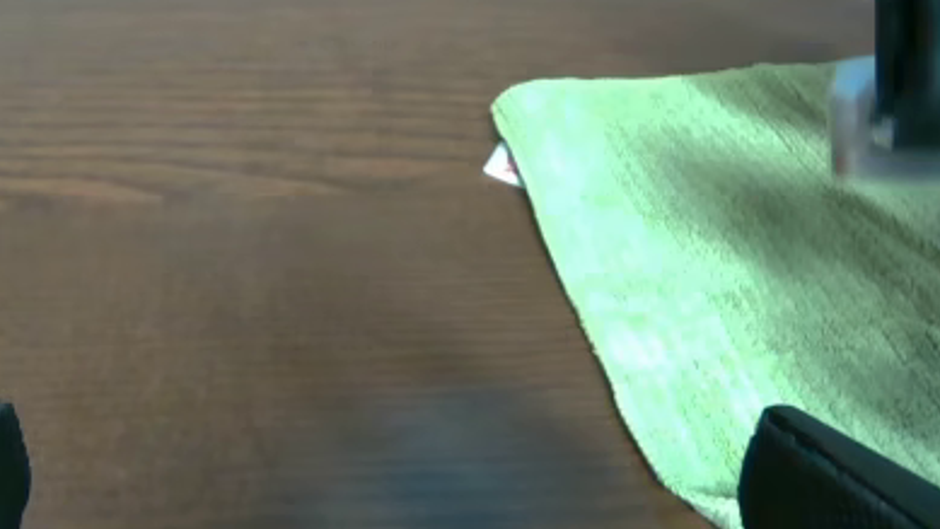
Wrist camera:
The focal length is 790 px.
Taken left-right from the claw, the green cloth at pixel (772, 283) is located 15.2cm to the right.
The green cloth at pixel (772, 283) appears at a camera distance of 30.0cm.
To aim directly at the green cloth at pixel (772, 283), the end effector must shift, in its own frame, down.
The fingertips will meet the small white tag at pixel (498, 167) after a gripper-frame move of 5.3cm to the right, 7.9cm down and 23.6cm forward.
